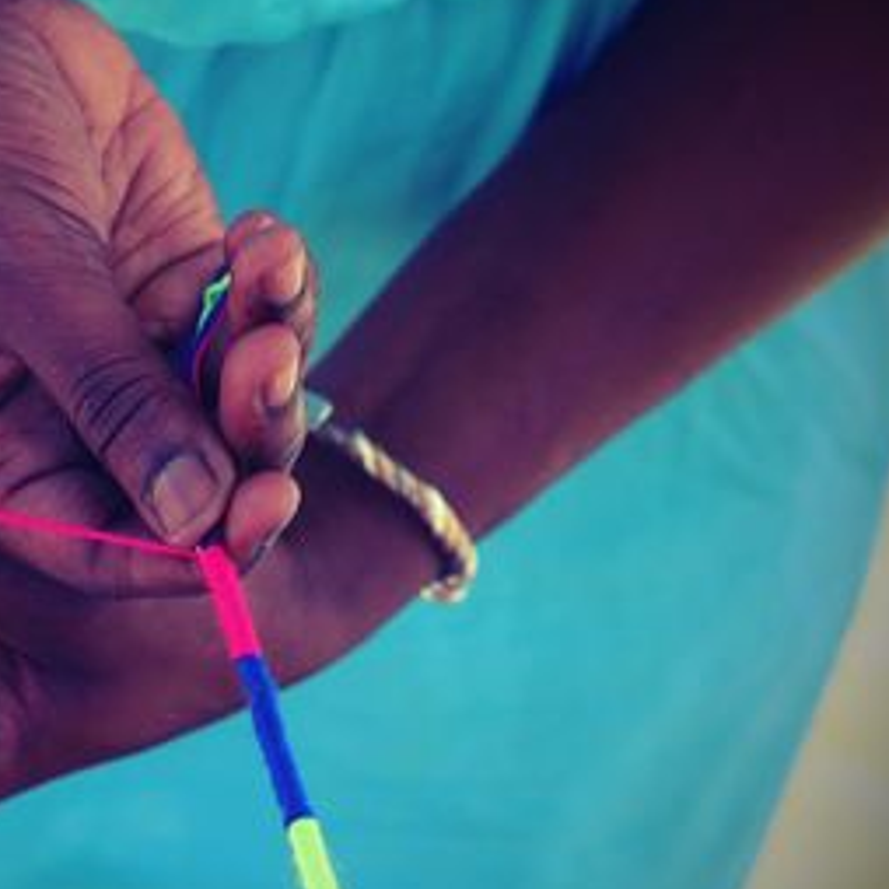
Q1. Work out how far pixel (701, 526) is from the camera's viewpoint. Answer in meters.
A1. 0.696 meters

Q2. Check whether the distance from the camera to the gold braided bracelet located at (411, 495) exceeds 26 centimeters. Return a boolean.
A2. true

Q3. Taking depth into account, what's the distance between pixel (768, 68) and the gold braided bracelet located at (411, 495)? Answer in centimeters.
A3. 12.6 centimeters

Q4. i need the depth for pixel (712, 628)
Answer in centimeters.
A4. 70.3 centimeters

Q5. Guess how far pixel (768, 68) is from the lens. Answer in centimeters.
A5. 62.0 centimeters

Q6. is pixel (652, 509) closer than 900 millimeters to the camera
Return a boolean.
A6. true

